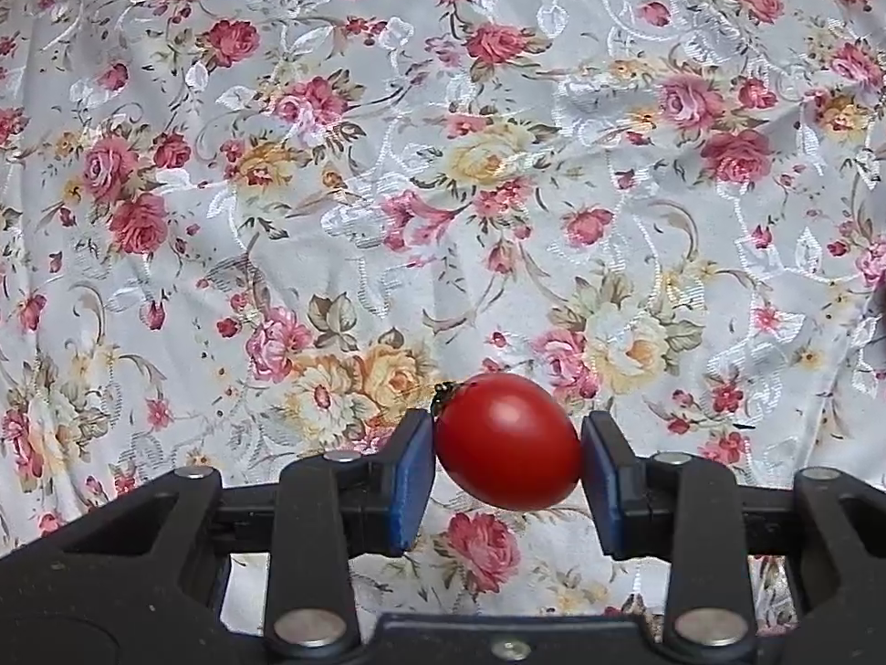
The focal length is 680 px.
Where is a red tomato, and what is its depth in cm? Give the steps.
Position in the image: (507, 444)
Edge pixels: (497, 373), (517, 510)
Apparent size = sqrt((517 - 497)^2 + (510 - 373)^2) = 138 px
Real size: about 2.9 cm
Distance = focal length * real size / apparent size = 680 * 2.9 / 138 = 14.3 cm
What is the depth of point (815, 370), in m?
0.23
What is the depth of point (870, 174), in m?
0.25
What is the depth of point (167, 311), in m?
0.22
